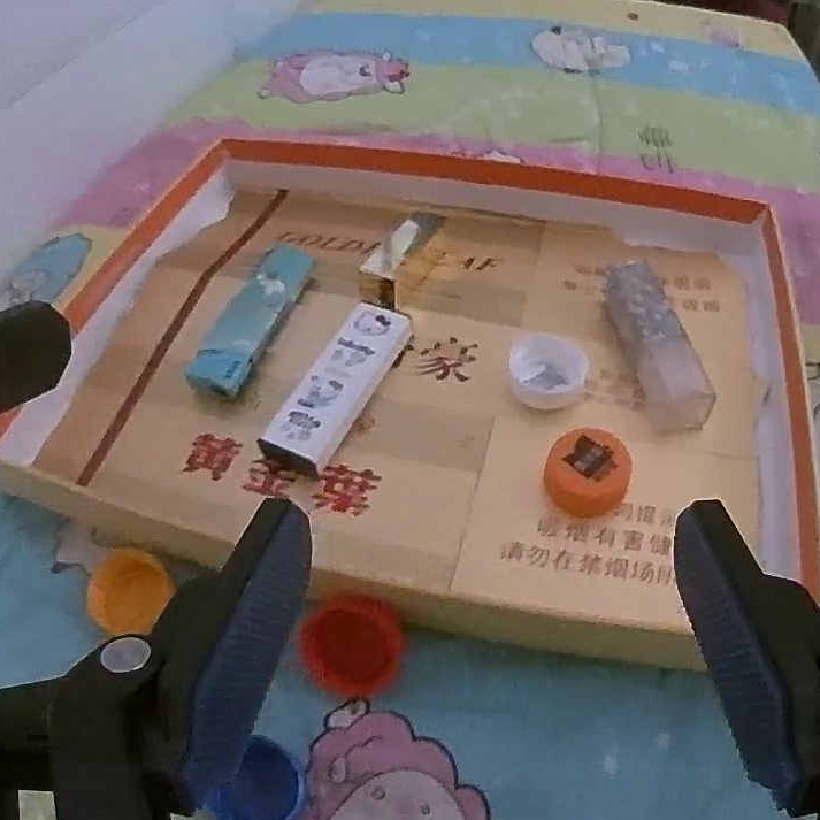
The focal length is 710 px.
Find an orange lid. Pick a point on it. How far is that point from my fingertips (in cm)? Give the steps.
Where the fingertips would meet: at (504, 522), depth ≈ 12.9 cm
Orange lid: at (590, 465), depth ≈ 23.7 cm
Forward = object depth - fingertip depth = 23.7 - 12.9 = 10.8 cm
Right of the fingertips ≈ 3.0 cm
Down from the fingertips ≈ 1.1 cm
Distance = sqrt(forward^2 + right^2 + down^2) = sqrt(10.8^2 + 3.0^2 + 1.1^2) = 11.3 cm
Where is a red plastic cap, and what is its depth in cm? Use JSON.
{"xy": [353, 642], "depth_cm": 19.0}
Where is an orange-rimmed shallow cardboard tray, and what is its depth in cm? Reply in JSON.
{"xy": [430, 512], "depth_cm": 23.6}
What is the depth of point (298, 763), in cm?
16.5
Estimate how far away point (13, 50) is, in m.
0.312
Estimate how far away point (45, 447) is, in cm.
24.6
